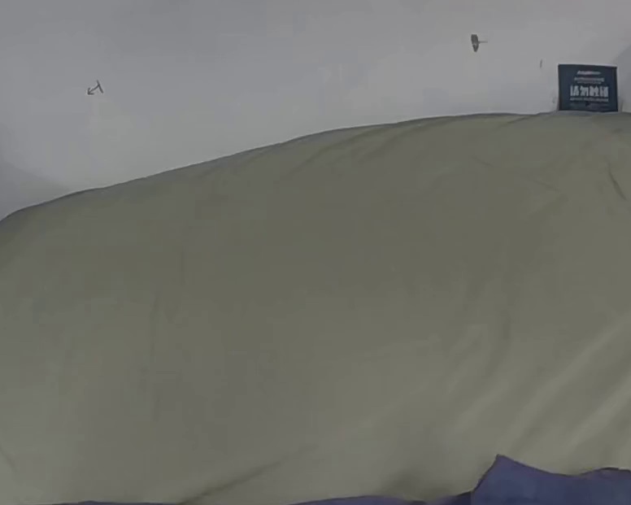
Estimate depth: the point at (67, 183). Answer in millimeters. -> about 1298 millimeters
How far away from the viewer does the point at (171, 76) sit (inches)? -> about 45.3 inches
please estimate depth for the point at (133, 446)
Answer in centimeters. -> about 37.7 centimeters
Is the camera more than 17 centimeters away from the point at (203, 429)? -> yes
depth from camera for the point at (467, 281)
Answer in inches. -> about 19.2 inches
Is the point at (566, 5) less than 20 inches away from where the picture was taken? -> no
